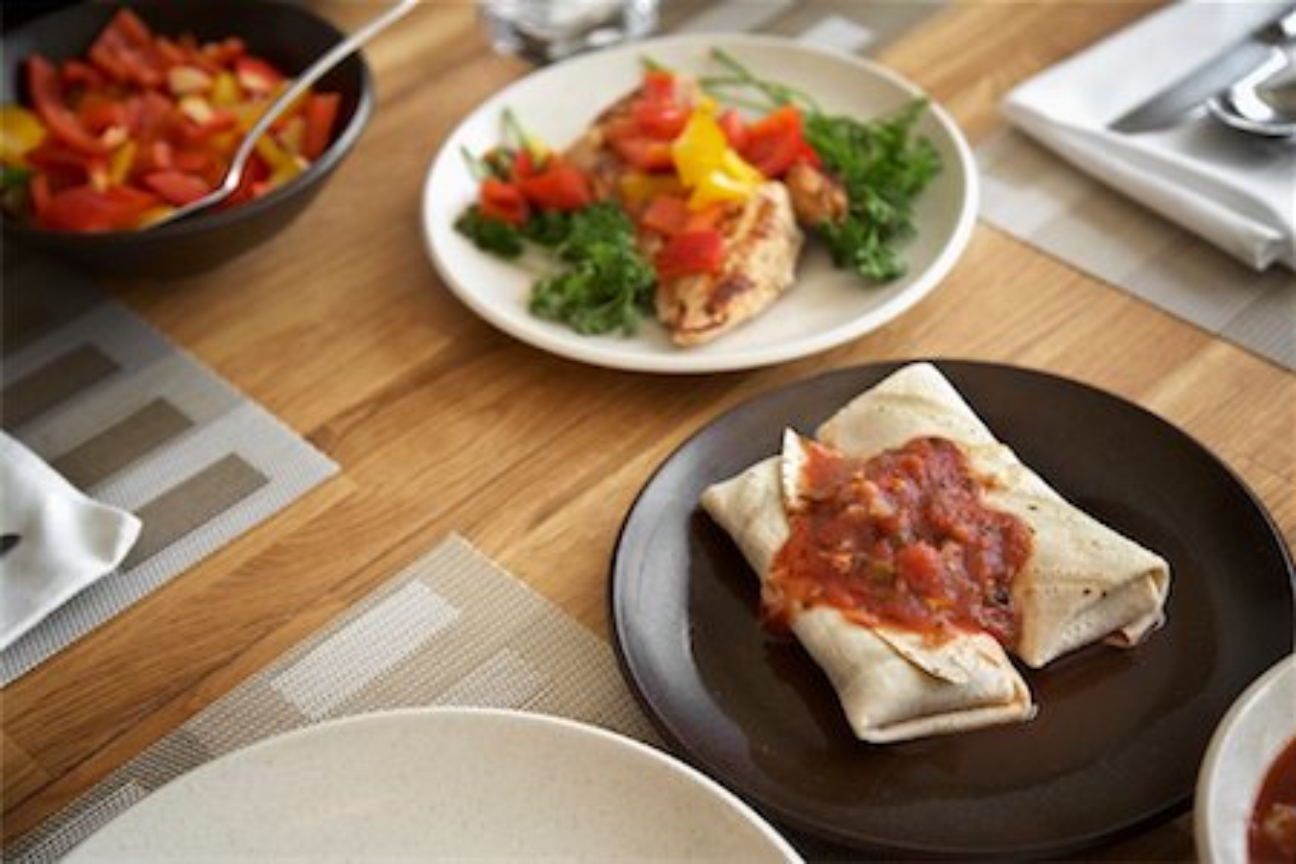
Need the white plate at (793, 312)'s length.
A) 26.3cm
B) 17.5cm
A) 26.3cm
Please compare the white plate at (793, 312) and the tortilla wrap at (1064, 534) and say which is nearer to the camera.
A) the white plate
B) the tortilla wrap
B) the tortilla wrap
What does the yellow pepper piece at (712, 162) measure across?
A) 5.9cm
B) 2.8cm
C) 0.6cm
D) 1.3cm
B) 2.8cm
